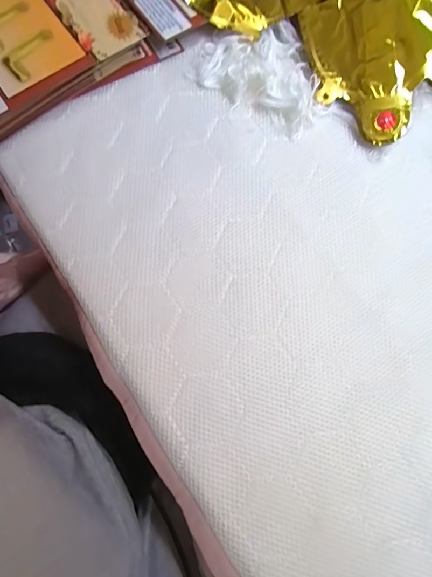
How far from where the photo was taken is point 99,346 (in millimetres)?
281

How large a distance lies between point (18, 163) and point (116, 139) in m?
0.084

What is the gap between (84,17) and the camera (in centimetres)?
31.3

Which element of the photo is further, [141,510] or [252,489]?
[141,510]

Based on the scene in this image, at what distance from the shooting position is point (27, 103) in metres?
0.300

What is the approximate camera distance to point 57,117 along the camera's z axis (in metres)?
0.315

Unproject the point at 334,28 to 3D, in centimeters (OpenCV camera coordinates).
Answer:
(10.4, -22.9, 32.1)

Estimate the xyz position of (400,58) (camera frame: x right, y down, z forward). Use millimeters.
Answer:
(156, -195, 308)

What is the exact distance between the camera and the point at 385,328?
285 mm

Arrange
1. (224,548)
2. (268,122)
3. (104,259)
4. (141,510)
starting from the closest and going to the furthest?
(224,548) < (104,259) < (268,122) < (141,510)

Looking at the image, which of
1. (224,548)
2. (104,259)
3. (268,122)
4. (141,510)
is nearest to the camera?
(224,548)

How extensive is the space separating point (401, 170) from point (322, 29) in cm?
14.4

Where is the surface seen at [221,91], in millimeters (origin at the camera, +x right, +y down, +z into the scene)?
(5, -178, 328)

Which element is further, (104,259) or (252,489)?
(104,259)

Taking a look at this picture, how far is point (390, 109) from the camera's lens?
311 mm

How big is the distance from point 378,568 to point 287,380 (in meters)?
0.135

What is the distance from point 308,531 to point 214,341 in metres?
0.145

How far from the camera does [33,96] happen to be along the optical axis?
299 mm

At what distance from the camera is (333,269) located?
11.54 inches

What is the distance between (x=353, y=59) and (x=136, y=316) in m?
0.290

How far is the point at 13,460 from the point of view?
256mm

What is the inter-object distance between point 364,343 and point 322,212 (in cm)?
11.2

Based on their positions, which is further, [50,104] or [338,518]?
[50,104]
